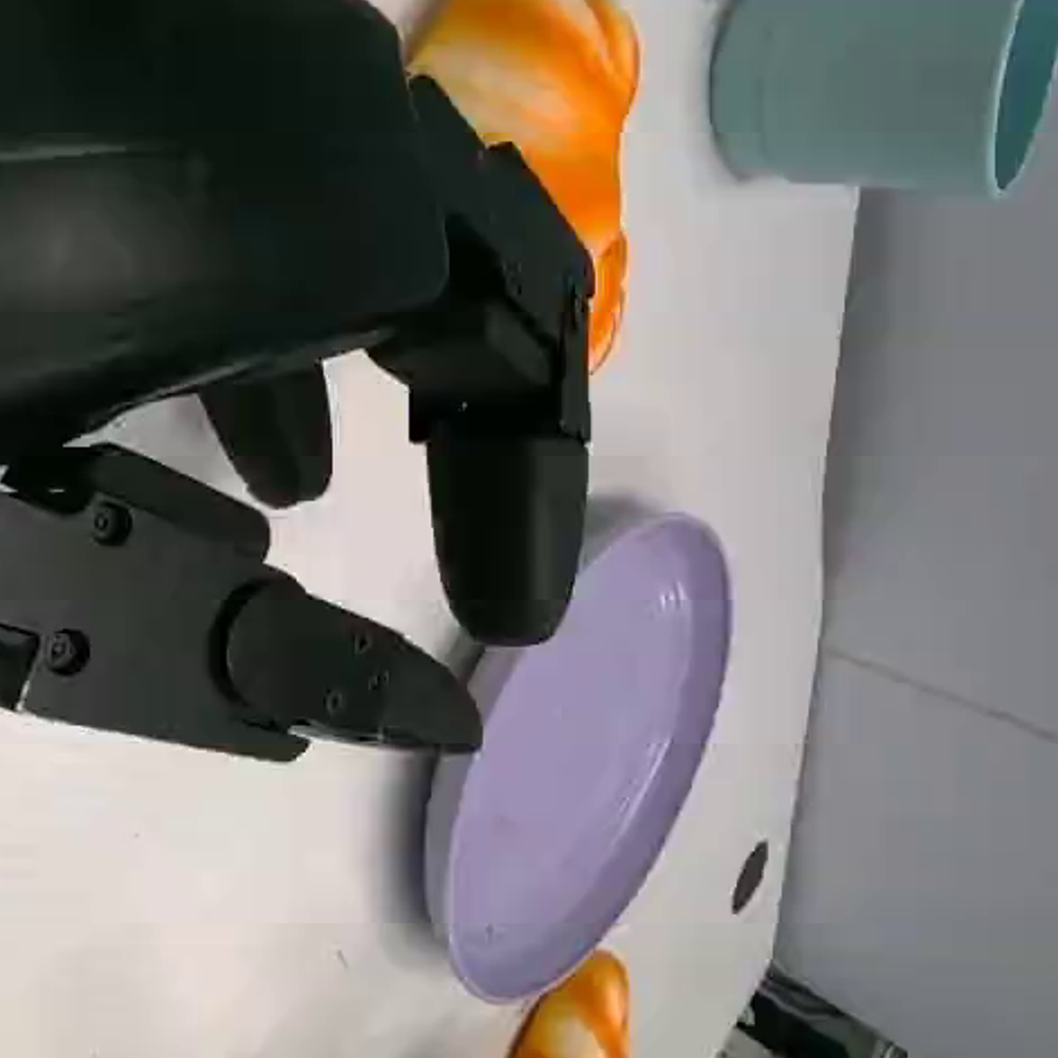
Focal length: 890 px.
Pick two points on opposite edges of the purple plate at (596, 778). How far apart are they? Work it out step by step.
Physical size ≈ 19.3 cm
Edges: (488, 1001), (663, 512)
Size in the image = √((663 − 488)² + (1001 − 512)²) = 519 px
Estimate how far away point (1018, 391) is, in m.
0.444
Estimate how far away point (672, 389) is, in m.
0.350
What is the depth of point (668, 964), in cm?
54.7
